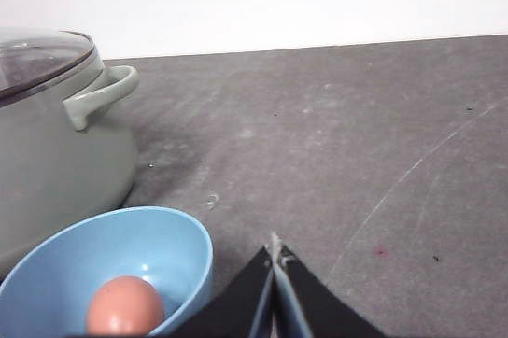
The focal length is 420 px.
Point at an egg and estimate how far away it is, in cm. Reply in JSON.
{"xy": [125, 306], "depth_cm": 23.9}
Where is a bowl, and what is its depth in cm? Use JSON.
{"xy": [159, 245], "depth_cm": 29.1}
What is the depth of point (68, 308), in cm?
26.6
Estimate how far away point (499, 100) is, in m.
0.481
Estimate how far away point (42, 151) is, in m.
0.291
